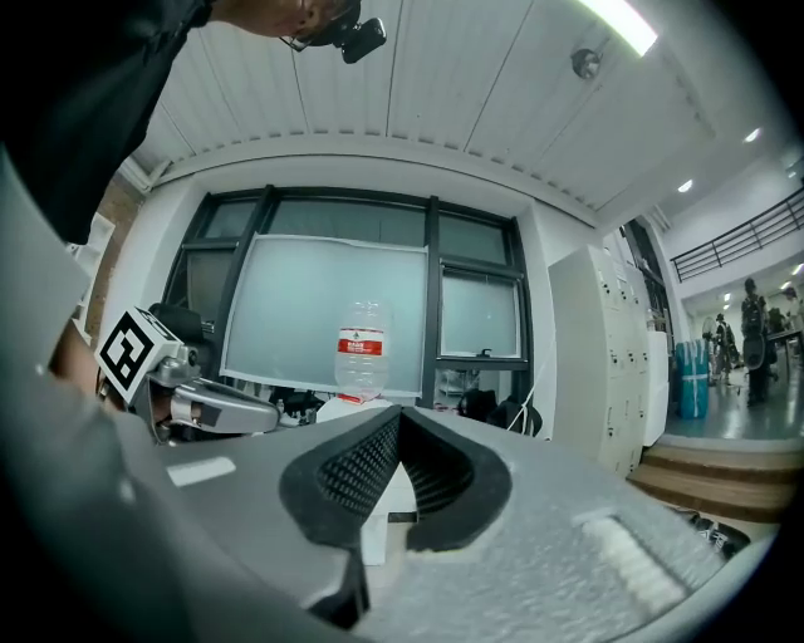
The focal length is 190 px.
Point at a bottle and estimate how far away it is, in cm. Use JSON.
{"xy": [361, 358], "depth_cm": 71.4}
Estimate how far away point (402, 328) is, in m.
1.420
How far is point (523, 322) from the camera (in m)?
1.490
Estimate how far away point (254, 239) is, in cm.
137.2
